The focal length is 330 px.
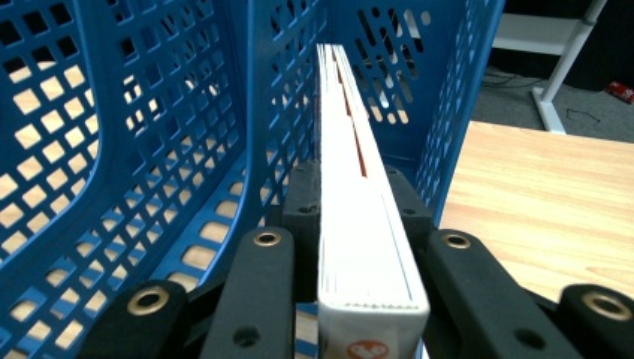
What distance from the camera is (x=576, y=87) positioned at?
1.61 metres

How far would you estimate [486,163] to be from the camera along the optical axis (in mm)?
307

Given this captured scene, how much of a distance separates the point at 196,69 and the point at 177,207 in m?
0.10

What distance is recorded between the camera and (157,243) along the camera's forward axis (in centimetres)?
22.2

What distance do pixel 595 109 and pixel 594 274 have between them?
67.20 inches

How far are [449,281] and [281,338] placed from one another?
0.03 m

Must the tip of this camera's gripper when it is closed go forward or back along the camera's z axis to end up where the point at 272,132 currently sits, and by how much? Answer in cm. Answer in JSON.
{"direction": "forward", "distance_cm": 4.8}

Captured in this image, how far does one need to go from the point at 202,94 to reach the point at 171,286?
20.6cm

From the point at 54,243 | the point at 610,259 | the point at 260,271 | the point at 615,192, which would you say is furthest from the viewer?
the point at 615,192

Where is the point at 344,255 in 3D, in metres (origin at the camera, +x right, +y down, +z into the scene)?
(0.006, 0.015, 0.064)

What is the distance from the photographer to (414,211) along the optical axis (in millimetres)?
81

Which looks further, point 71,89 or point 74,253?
point 71,89

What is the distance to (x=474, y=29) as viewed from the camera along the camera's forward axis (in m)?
0.13

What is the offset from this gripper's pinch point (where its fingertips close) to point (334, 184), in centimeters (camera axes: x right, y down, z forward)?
(-0.4, -0.5, -2.8)

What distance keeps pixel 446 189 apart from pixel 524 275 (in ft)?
0.53

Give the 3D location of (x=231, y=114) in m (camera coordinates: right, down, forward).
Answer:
(-0.074, -0.056, 0.283)

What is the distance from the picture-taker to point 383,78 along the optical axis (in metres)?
0.24

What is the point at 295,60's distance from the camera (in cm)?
17.1

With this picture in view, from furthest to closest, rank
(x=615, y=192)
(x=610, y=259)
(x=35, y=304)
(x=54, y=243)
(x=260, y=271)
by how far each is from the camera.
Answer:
(x=615, y=192) > (x=610, y=259) > (x=35, y=304) > (x=54, y=243) > (x=260, y=271)

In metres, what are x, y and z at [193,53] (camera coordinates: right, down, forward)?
(-0.083, -0.085, 0.219)

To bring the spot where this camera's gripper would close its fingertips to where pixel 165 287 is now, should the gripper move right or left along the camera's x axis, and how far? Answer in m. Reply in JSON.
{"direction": "left", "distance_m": 0.038}

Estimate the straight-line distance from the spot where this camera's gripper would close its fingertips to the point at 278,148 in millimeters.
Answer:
74

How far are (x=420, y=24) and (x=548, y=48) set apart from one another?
1564 millimetres

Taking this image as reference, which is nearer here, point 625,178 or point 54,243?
point 54,243

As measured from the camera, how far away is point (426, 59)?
224 millimetres

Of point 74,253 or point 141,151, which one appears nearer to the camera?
point 74,253

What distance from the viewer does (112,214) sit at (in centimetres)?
25.6
